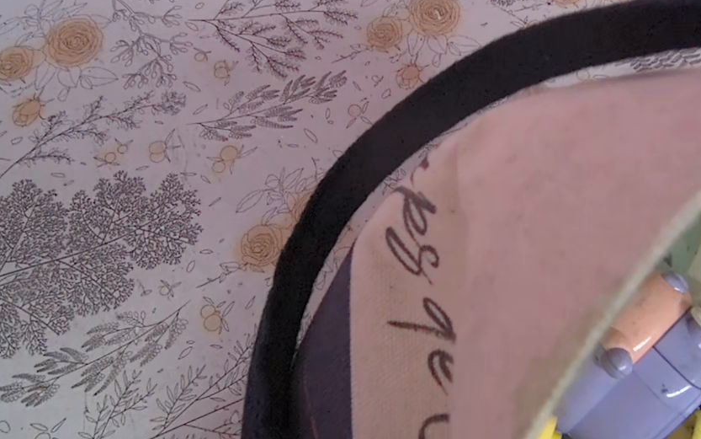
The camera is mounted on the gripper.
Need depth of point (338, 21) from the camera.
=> 42.4 centimetres
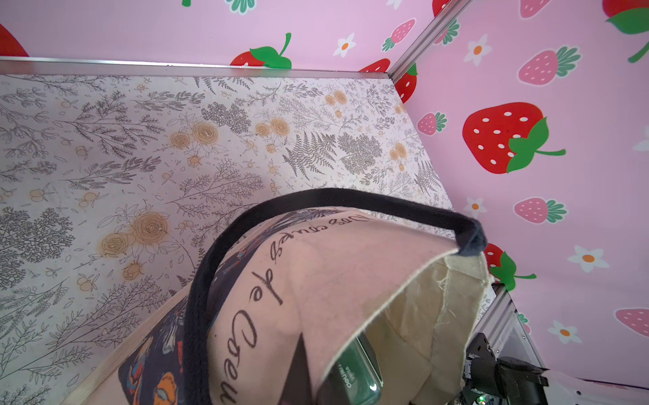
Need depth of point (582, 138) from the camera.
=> 49.8 centimetres
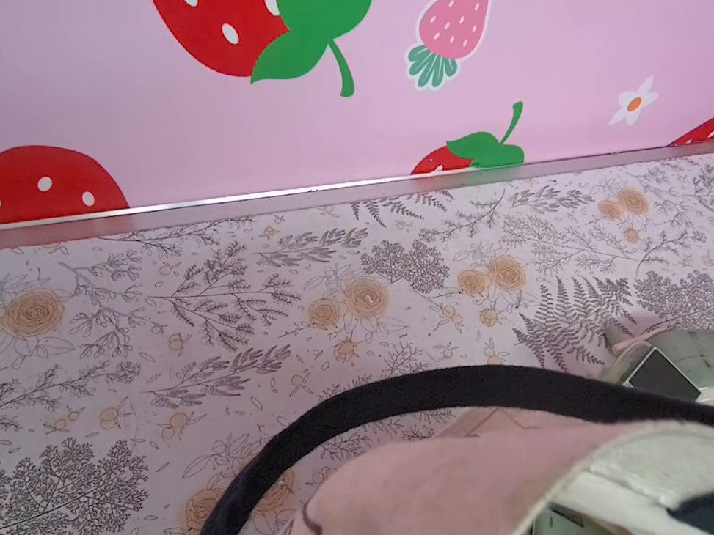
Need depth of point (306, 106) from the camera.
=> 44.5 centimetres
